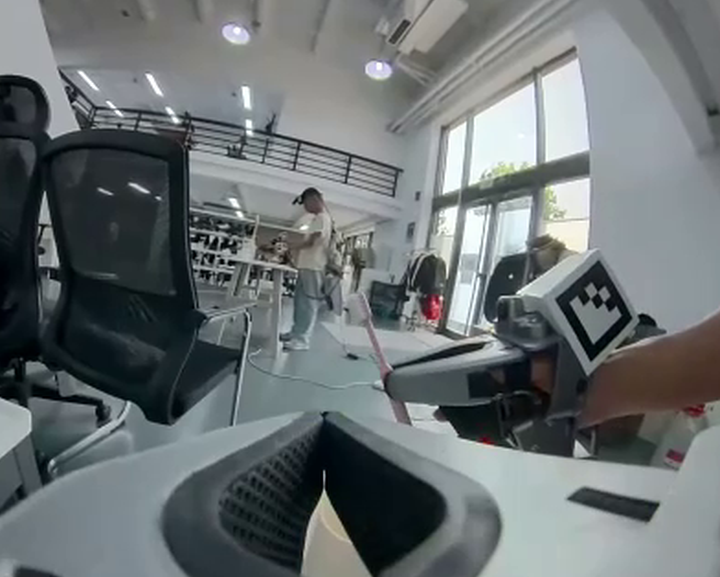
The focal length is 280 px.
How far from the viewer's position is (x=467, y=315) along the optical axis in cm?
441.5

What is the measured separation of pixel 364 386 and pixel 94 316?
1763mm

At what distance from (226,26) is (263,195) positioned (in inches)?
135.96

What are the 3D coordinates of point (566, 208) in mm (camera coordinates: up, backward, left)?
(954, -3042, -2595)

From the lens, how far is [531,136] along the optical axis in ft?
11.47

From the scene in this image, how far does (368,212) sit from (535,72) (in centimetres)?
413.0

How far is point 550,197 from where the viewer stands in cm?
327.2

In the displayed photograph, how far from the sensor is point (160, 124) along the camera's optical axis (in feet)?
14.00

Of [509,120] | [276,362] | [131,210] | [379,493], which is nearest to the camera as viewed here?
[379,493]

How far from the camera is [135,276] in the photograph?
1.614 ft

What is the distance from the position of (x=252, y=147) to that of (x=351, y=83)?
2657 mm

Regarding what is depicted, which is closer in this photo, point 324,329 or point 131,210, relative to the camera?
point 131,210

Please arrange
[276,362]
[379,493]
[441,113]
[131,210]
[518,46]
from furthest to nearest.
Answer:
[441,113]
[518,46]
[276,362]
[131,210]
[379,493]

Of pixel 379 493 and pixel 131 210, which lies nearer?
pixel 379 493

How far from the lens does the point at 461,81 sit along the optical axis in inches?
165.27

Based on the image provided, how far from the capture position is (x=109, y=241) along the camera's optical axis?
0.46 metres

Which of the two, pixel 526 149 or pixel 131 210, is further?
pixel 526 149

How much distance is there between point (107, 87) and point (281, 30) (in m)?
3.79

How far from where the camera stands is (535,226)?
3.43 metres

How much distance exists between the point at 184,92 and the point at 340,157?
11.848ft

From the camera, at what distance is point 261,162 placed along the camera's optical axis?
5.17 meters

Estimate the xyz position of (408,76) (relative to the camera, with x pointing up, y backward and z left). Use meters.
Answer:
(4.581, -5.144, -1.186)

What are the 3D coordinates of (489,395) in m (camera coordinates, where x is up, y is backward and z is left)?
(-0.078, -0.192, -0.096)
